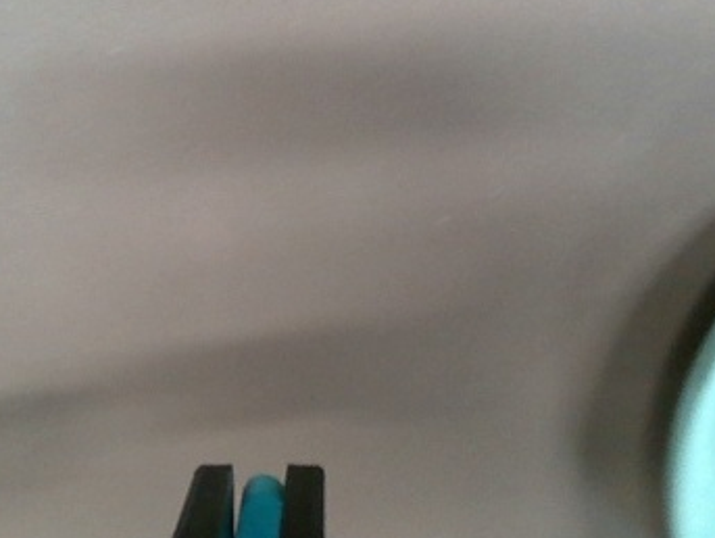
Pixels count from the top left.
The spot at pixel <434, 5> is at a depth of 8.6 in.
Seen from the camera, the spot at pixel <691, 53> lies at a depth of 9.4 in.
Measured from the camera, the spot at pixel <518, 53> is 9.0 in away.
Measured from the camera, the spot at pixel <219, 132> is 8.5 in away.
Seen from the camera, the spot at pixel <647, 274> lies at a depth of 10.2 in.
The camera is separated from the spot at pixel <522, 105> by 9.2 in.
A straight line from the spot at pixel <434, 5> to the spot at pixel <518, 53> would be 1.1 in long.
